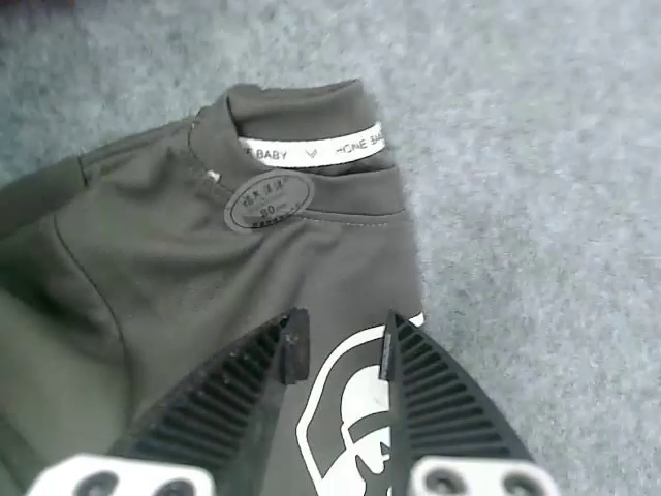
Compute the depth difference, the surface at <586, 233> minus the surface at <152, 241>. Roughly is fine.
0.06m
Of the surface at <480, 200> and the dark shirt @ <208, 268>, which has the smaller depth?
the dark shirt @ <208, 268>
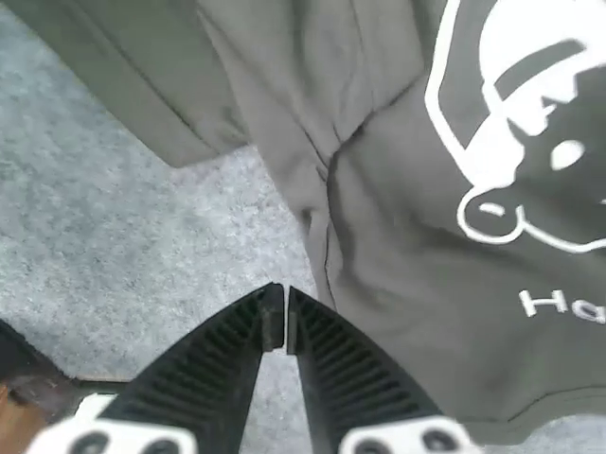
Compute the depth difference, the surface at <535, 394> minus the olive shirt @ <398, 217>. Roughly is fine.
0.05m
Of the surface at <171, 138> and the surface at <579, 324>, which has the smaller depth?
the surface at <171, 138>
